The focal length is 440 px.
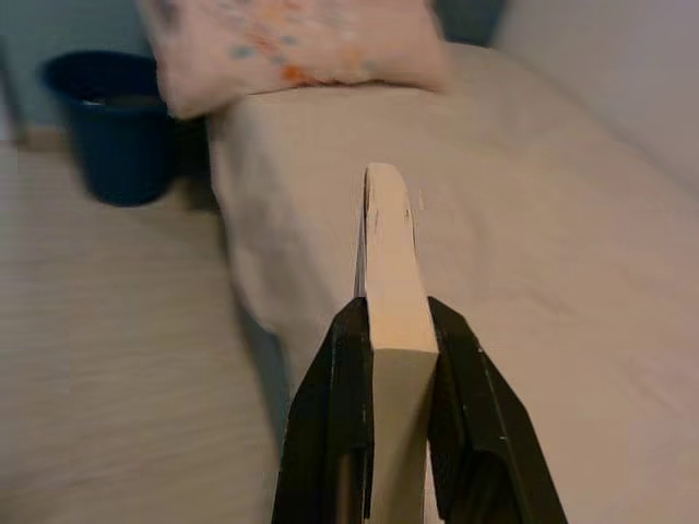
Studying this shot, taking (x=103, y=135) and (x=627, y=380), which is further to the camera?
(x=103, y=135)

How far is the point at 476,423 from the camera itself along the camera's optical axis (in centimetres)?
6.8

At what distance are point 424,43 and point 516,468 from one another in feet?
3.39

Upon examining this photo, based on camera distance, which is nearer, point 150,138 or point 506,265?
point 506,265

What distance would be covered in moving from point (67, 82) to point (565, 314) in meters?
1.18

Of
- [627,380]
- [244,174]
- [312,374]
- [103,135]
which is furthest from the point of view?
[103,135]

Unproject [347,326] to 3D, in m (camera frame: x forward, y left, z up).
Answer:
(0.083, 0.001, -0.013)

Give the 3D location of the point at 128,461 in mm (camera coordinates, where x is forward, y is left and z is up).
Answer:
(785, 400, -363)

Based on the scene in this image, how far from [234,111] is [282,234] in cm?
34.6

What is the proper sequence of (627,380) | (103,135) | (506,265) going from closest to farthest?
(627,380) → (506,265) → (103,135)

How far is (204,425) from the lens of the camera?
81.6 cm

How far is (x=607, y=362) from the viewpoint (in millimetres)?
463

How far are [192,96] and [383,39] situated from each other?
40.1 cm

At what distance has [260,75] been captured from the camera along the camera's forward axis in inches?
31.78

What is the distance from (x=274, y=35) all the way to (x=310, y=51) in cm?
7.2

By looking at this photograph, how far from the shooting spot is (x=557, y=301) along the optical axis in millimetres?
512

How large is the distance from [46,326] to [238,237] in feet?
1.49

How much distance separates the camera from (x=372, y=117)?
82.2 centimetres

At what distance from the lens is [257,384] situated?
87.1 centimetres

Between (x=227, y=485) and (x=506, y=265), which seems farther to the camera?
(x=227, y=485)

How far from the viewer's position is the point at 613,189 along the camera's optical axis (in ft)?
2.59

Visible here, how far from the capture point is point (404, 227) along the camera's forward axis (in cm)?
12.1

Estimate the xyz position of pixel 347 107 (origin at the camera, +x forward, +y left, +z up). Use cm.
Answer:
(82.7, 0.7, 28.1)
